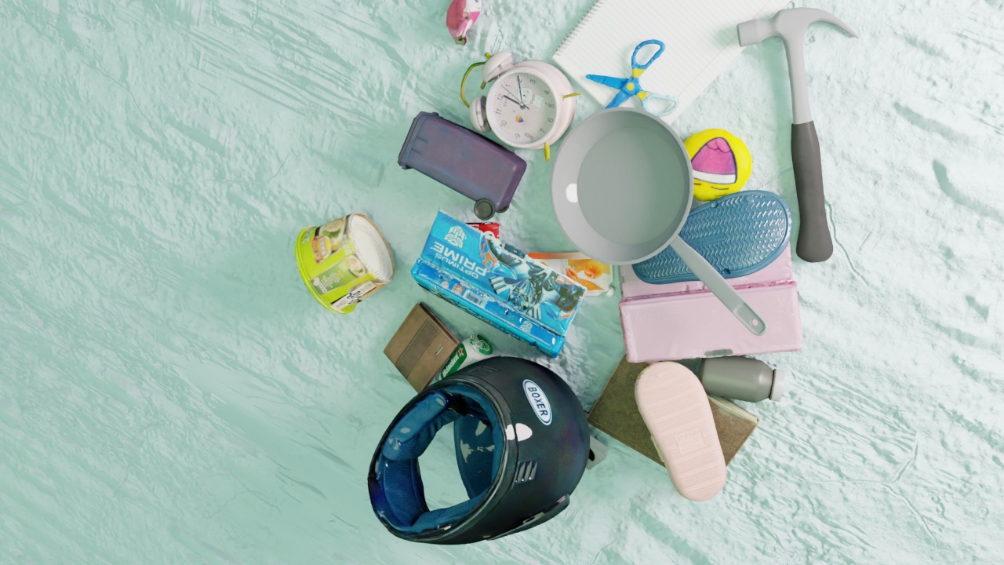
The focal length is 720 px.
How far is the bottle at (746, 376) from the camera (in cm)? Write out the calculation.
Edge pixels: (698, 374), (783, 385)
Real size ≈ 11.8 cm
Size in pixels = √((783 − 698)² + (385 − 374)²) = 86 px
Distance from the camera = focal length × real size ÷ size in pixels = 720 × 11.8 ÷ 86 = 98.8 cm
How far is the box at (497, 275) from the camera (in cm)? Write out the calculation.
Edge pixels: (424, 243), (570, 322)
Real size ≈ 23.9 cm
Size in pixels = √((570 − 424)² + (322 − 243)²) = 166 px
Distance from the camera = focal length × real size ÷ size in pixels = 720 × 23.9 ÷ 166 = 103.7 cm
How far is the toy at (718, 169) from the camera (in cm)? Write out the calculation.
Edge pixels: (712, 128), (712, 200)
Real size ≈ 9.2 cm
Size in pixels = 200 − 128 = 72 px
Distance from the camera = focal length × real size ÷ size in pixels = 720 × 9.2 ÷ 72 = 92.0 cm
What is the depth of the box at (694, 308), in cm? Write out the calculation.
Edge pixels: (619, 319), (798, 298)
Real size ≈ 24.1 cm
Size in pixels = √((798 − 619)² + (319 − 298)²) = 180 px
Distance from the camera = focal length × real size ÷ size in pixels = 720 × 24.1 ÷ 180 = 96.4 cm
